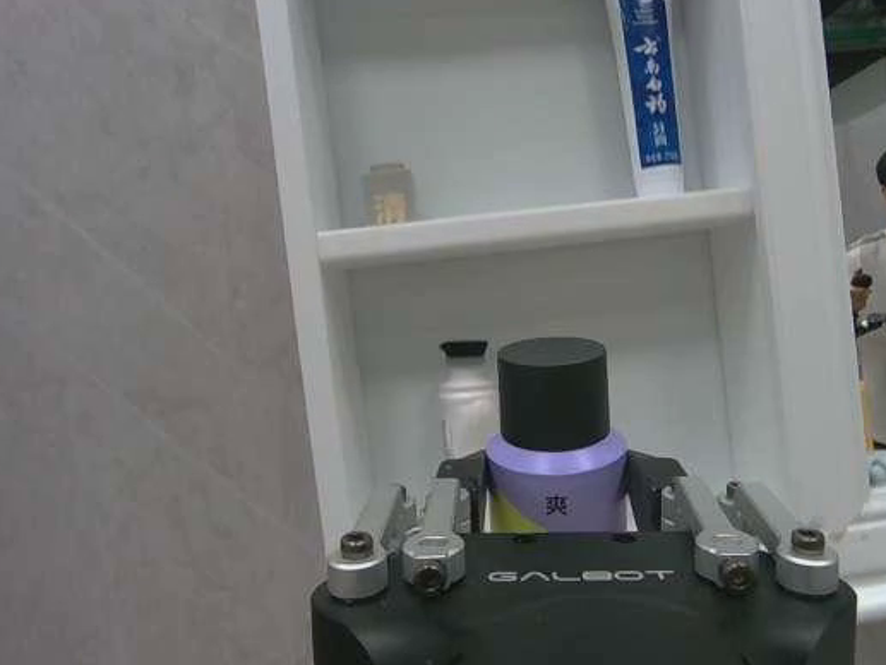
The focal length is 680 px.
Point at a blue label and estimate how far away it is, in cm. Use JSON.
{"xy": [641, 47], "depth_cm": 45.1}
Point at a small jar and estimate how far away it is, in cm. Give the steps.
Position in the image: (386, 196)
Edges: (367, 194), (412, 194)
Apparent size = 412 - 367 = 45 px
True size ~ 2.8 cm
Depth = focal length * true size / apparent size = 680 * 2.8 / 45 = 42.3 cm
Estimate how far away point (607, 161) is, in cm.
49.8
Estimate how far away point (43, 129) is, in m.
0.48
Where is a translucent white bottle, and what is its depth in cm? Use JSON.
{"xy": [466, 398], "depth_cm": 43.1}
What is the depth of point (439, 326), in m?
0.49
